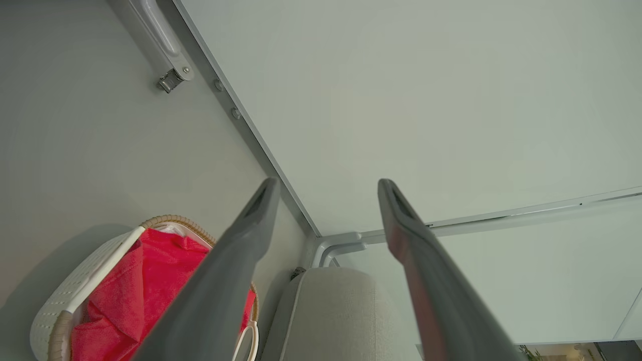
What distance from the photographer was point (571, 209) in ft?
2.33

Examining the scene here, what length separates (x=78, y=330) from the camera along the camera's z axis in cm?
24.8

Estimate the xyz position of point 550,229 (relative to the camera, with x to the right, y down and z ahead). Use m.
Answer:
(0.742, 0.188, 0.770)

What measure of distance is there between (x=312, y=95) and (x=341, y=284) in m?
0.51

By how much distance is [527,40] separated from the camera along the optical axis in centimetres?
48.0

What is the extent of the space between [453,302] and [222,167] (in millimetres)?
695

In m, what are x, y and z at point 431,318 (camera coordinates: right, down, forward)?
(0.027, 0.037, 0.060)

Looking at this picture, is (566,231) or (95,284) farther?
(566,231)

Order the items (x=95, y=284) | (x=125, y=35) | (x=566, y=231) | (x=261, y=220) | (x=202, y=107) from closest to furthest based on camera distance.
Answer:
(x=261, y=220) < (x=95, y=284) < (x=125, y=35) < (x=202, y=107) < (x=566, y=231)

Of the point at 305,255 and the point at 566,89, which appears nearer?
the point at 566,89

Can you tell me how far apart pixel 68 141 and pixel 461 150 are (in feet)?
2.76

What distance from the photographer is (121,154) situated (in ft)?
1.49

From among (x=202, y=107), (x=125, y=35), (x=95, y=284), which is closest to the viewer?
(x=95, y=284)

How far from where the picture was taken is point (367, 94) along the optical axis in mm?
619

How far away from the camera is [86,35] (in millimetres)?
435

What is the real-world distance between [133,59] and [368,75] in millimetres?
526

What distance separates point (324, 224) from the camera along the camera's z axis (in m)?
0.94

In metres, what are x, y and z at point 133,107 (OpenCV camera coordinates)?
(-0.388, -0.134, 0.493)

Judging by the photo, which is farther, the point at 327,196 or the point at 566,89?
the point at 327,196

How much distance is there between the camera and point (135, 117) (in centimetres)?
49.3

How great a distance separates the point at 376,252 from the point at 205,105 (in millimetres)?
808

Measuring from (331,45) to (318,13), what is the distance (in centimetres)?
7.0

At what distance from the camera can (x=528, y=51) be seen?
1.614 feet
